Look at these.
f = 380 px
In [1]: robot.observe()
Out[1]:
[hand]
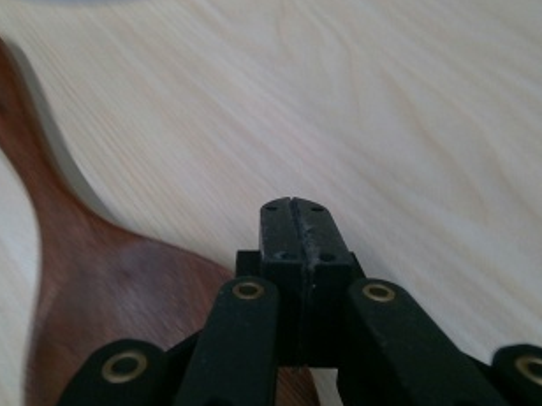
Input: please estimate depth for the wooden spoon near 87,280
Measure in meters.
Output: approximately 0.102 metres
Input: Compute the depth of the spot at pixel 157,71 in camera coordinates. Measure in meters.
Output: approximately 0.157 metres
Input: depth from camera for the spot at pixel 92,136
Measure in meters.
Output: approximately 0.145 metres
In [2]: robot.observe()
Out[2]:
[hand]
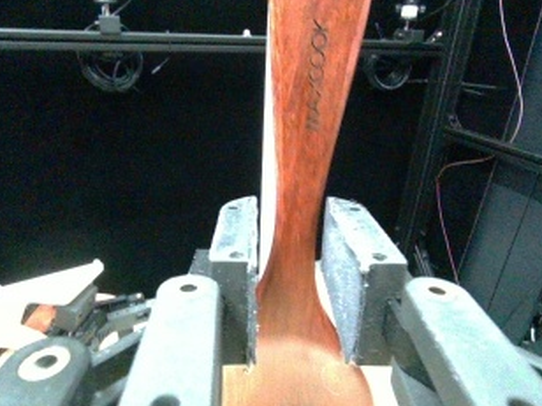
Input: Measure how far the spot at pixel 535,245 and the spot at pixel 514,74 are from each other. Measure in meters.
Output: approximately 0.514 metres
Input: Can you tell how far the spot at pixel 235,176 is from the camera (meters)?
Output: approximately 1.115 metres
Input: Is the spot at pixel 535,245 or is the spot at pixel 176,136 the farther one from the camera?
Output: the spot at pixel 535,245
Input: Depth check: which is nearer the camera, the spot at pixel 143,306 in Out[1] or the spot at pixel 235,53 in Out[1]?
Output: the spot at pixel 143,306 in Out[1]
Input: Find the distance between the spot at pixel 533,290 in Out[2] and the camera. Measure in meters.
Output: approximately 1.226 metres
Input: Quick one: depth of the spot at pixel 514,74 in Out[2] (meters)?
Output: approximately 1.118 metres
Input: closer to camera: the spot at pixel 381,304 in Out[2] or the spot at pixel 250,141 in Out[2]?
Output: the spot at pixel 381,304 in Out[2]
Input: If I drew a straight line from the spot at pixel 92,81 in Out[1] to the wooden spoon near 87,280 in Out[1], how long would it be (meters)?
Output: approximately 0.092 metres
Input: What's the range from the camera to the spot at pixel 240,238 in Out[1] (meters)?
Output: approximately 0.130 metres
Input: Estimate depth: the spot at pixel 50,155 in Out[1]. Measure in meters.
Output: approximately 0.140 metres
